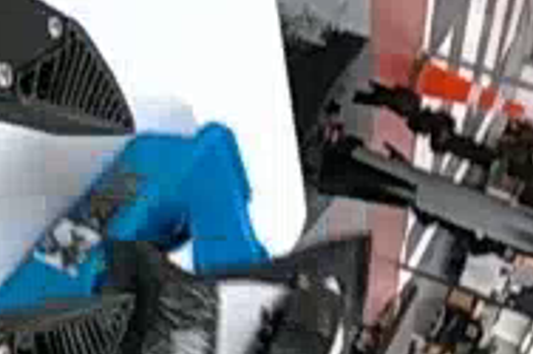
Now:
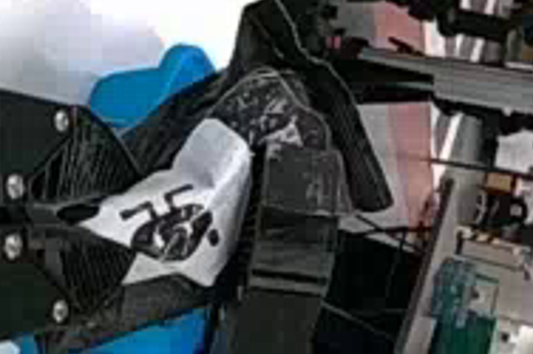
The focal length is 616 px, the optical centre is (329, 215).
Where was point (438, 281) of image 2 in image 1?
out of view
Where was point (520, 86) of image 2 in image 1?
[496, 213]
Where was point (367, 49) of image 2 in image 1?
[361, 149]
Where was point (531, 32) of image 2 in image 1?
[514, 165]
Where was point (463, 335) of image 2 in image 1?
out of view
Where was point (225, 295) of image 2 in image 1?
moved
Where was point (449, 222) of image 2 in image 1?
[405, 328]
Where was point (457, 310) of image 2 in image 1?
out of view
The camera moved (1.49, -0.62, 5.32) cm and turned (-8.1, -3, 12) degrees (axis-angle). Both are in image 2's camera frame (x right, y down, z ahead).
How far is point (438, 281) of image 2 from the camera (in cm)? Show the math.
Match in image 1: out of view, so can't triangulate
Depth: about 261.8 cm
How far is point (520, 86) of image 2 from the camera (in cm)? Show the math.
Match in image 1: (496, 213)
Lens distortion: small
Corrected for the turn = (496, 213) rotated by (8.1, 3, -12) degrees = (520, 86)
Disparity in x = 520 - 520 = 0 px, too small to triangulate
Depth: about 185.1 cm
